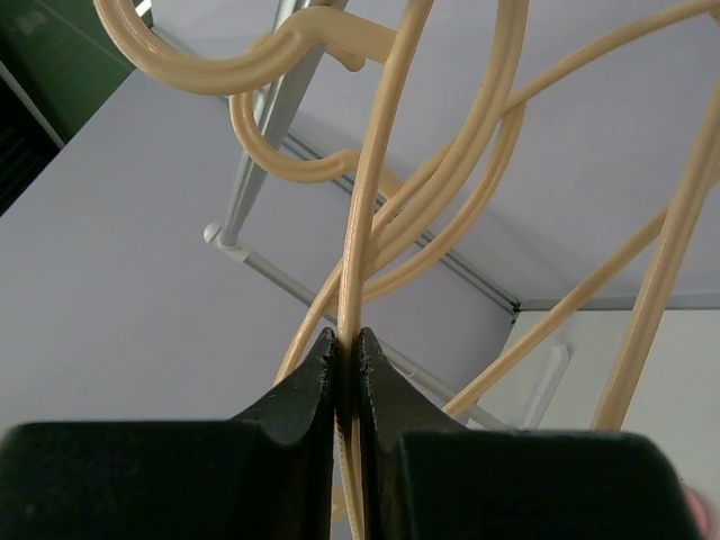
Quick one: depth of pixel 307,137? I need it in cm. 87.9
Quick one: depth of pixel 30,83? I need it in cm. 223.7
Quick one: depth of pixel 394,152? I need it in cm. 75.6
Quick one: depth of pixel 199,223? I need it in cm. 83.5
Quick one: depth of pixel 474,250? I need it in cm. 92.4
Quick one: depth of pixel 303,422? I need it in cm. 7.2
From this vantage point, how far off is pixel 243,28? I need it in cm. 65.8
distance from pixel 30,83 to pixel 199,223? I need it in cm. 215.7
